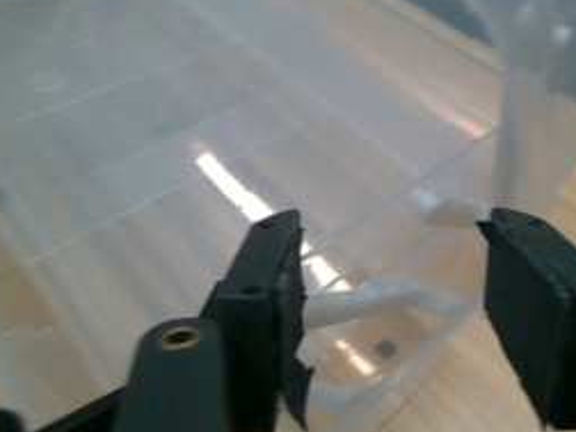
<question>quick q: the point at (469,421) farther from cam than the point at (8,168)?</question>
<answer>No</answer>
<question>Checking: how far is the point at (277,131) from the point at (360,225)?</question>
<answer>118 mm</answer>
<question>Depth-wise, which is further back, the point at (360,225) or the point at (277,131)?</question>
<answer>The point at (277,131)</answer>
<question>Where along the depth axis is the point at (49,241), counting from the camera?</question>
<answer>341 mm</answer>
<question>Say whether the point at (248,113) sits closer to the lens than the point at (120,184) does.</question>
<answer>No</answer>
<question>Taking depth into account, what's the distance between the point at (120,184) and the point at (49,241)?</question>
<answer>61 mm</answer>
